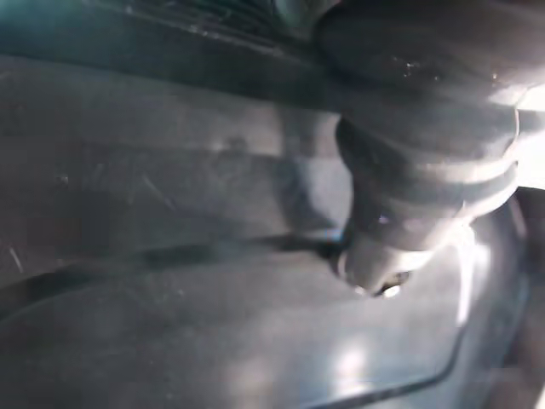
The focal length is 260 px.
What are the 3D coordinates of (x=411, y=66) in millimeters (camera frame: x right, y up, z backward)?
(31, 34, -61)

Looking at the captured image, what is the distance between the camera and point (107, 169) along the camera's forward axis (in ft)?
0.29

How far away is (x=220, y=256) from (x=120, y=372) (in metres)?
0.06

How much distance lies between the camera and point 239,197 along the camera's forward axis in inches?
4.24

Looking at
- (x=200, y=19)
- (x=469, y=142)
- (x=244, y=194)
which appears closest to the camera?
(x=469, y=142)

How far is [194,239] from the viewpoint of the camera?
0.10 meters

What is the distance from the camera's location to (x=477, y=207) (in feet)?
0.24

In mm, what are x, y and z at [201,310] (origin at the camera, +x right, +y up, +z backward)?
(-36, -45, -116)

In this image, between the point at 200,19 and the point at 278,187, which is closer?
the point at 200,19

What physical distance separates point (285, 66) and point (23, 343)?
5.26 inches

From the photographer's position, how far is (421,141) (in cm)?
6.7

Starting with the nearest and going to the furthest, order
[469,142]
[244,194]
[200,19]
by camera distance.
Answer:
1. [469,142]
2. [200,19]
3. [244,194]

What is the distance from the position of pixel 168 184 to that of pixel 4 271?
57mm

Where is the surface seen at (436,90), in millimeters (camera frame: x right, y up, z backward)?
(38, 29, -63)

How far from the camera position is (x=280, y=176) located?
11.1 cm

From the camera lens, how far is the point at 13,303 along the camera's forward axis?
8.3cm

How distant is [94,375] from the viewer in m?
0.10

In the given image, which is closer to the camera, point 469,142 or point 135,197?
point 469,142

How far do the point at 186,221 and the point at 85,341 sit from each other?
0.180 feet

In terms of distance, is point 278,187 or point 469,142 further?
point 278,187

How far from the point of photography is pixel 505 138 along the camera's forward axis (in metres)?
0.06

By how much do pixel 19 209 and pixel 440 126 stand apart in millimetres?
124
